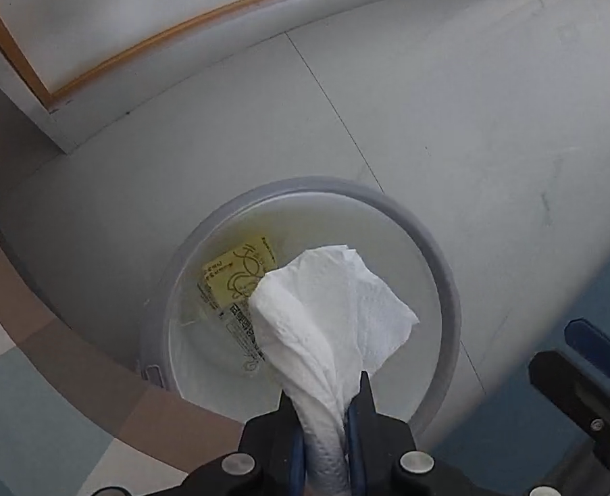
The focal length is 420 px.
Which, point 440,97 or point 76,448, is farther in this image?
point 440,97

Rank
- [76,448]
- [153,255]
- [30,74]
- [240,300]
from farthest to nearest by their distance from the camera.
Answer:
[153,255] → [240,300] → [30,74] → [76,448]

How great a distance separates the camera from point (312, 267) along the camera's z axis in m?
0.11

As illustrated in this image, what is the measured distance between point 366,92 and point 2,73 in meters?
0.42

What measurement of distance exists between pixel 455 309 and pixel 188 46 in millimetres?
328

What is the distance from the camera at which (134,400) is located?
0.572 feet

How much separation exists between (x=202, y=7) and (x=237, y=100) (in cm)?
15.8

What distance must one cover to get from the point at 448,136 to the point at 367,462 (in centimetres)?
54.6

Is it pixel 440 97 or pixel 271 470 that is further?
pixel 440 97

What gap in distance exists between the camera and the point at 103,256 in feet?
1.38

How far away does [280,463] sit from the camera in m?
0.07

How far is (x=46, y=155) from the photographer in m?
0.40

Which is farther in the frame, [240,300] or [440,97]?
[440,97]

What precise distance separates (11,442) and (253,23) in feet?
1.35

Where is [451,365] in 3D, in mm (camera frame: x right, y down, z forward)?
(102, 81, 270)

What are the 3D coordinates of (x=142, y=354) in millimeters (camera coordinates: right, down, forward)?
(-92, 59, 218)

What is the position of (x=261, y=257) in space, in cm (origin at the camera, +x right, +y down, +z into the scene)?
(-4.1, 0.9, 38.9)

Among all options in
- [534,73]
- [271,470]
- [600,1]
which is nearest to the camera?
[271,470]

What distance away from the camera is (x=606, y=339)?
0.611 feet

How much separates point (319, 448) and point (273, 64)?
474 millimetres

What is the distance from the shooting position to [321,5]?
1.408ft

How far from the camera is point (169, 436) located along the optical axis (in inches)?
6.51

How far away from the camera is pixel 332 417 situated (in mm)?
86
